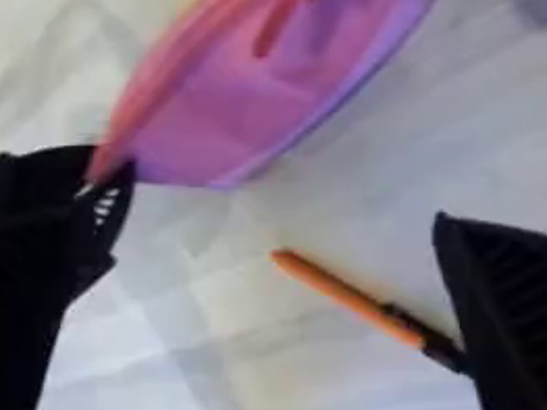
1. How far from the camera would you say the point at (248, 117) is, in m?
0.395 metres
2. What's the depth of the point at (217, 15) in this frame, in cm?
33.6 centimetres
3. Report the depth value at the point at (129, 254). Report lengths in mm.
616 millimetres
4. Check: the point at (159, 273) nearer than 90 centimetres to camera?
Yes
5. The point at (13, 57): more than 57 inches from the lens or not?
No
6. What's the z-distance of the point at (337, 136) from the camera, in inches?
16.9 inches
